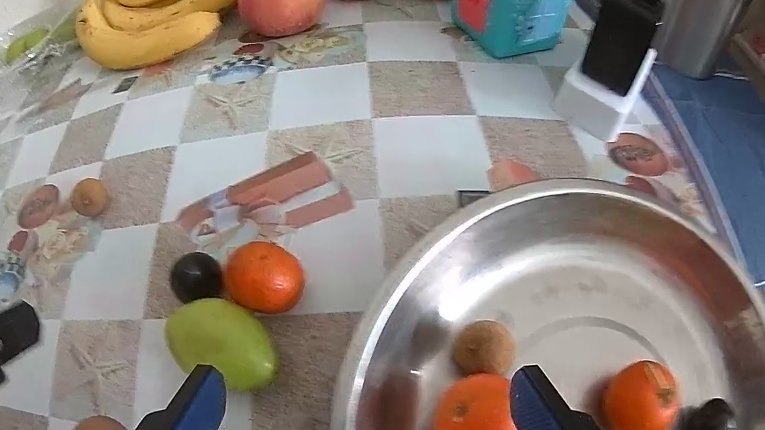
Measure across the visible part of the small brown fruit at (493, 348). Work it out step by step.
True size ≈ 2.8 cm
Opposite edges: (451, 348), (517, 348)
Size in the image = 517 − 451 = 66 px
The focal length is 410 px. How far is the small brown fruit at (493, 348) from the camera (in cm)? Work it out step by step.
Distance = focal length × true size / size in the image = 410 × 2.8 / 66 = 17.4 cm
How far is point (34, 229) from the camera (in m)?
0.237
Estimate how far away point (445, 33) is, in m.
0.290
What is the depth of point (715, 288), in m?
0.161
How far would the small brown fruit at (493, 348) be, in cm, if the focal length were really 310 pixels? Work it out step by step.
Distance = focal length × true size / size in the image = 310 × 2.8 / 66 = 13.2 cm
